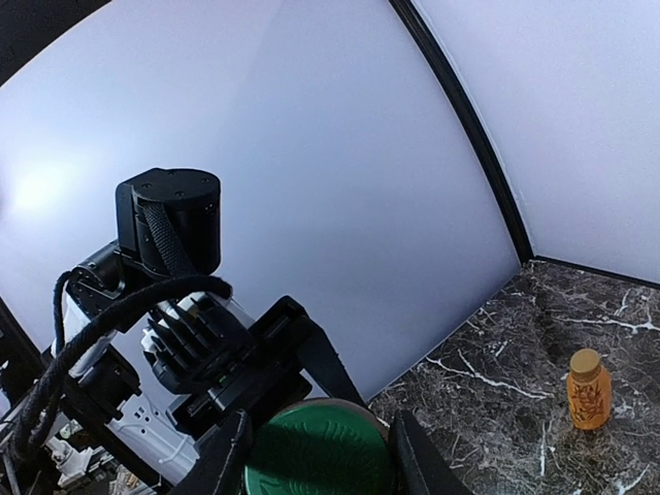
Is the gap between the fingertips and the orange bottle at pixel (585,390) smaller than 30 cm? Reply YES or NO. NO
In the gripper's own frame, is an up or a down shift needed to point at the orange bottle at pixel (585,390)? down
